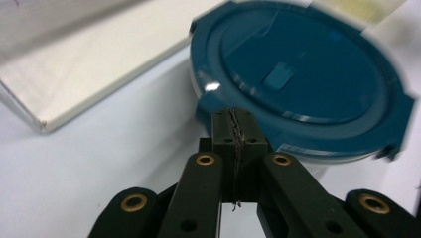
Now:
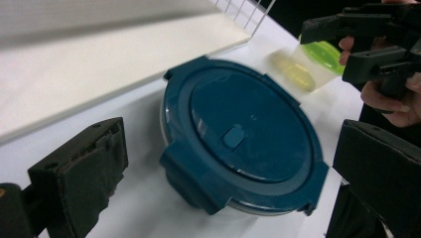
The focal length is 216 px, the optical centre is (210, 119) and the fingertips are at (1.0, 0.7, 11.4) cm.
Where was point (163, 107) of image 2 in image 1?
[192, 63]
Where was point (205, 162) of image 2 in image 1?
[245, 109]
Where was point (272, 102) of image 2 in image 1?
[323, 35]
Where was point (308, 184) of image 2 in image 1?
[387, 122]
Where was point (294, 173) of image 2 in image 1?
[365, 110]
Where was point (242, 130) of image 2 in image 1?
[287, 69]
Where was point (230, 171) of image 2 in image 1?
[279, 116]
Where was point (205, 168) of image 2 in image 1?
[248, 117]
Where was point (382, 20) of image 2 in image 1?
out of view
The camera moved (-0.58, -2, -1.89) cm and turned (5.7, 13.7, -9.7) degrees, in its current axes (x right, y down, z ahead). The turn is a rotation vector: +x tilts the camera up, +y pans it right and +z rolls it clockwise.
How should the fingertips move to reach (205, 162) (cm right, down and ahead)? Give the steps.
In image 1: (245, 109)
Lens distortion: small
With the camera's turn undone = (245, 109) rotated by (-5.7, -13.7, 9.7) degrees = (193, 132)
Shift in y = 132 - 162 = -30 px
Pixels from centre = 132 - 119 = 13 px
Depth = (focal length * move down - pixels from centre * move ahead) / shift = (216 * (-2) - 13 * (-1.89)) / (-30) = (-432 - (-24.57)) / (-30) = -407.43 / (-30) = 13.6 cm
Right of the camera = (x - centre x) * depth / focal length = (205 - 210) * 13.6 / 216 = -0.3 cm
Down from the camera = (y - centre y) * depth / focal length = (162 - 119) * 13.6 / 216 = 2.7 cm
Offset = (right, down, depth) - fingertips = (-0.3, 2.7, 13.6) - (1.0, 0.7, 11.4) = (-1.3, 2.0, 2.2) cm
Would closing now pinch that exact spot? no
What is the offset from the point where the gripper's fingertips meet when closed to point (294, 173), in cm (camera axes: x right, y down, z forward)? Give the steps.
In image 1: (365, 110)
Lens distortion: small
With the camera's turn undone = (365, 110) rotated by (-5.7, -13.7, 9.7) degrees = (296, 150)
Shift in y = 150 - 173 = -23 px
Pixels from centre = 150 - 119 = 31 px
Depth = (focal length * move down - pixels from centre * move ahead) / shift = (216 * (-2) - 31 * (-1.89)) / (-23) = (-432 - (-58.59)) / (-23) = -373.41 / (-23) = 16.2 cm
Right of the camera = (x - centre x) * depth / focal length = (294 - 210) * 16.2 / 216 = 6.3 cm
Down from the camera = (y - centre y) * depth / focal length = (173 - 119) * 16.2 / 216 = 4.0 cm
Offset = (right, down, depth) - fingertips = (6.3, 4.0, 16.2) - (1.0, 0.7, 11.4) = (5.3, 3.3, 4.8) cm
Would closing now pinch that exact spot? no
